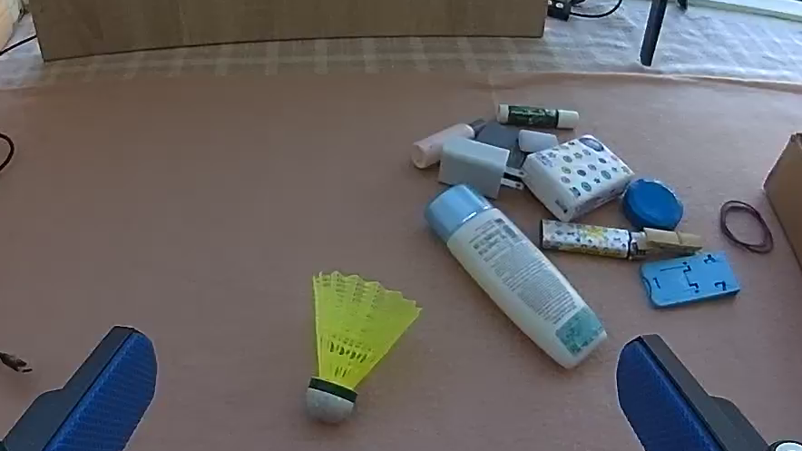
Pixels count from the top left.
**Which is horizontally closer to the image's left edge, the white bottle at (487,244) or the yellow shuttlecock?**
The yellow shuttlecock

**If the image is rotated 180 degrees, which side of the white bottle at (487,244) does the yellow shuttlecock end up on: left or right?**
Right

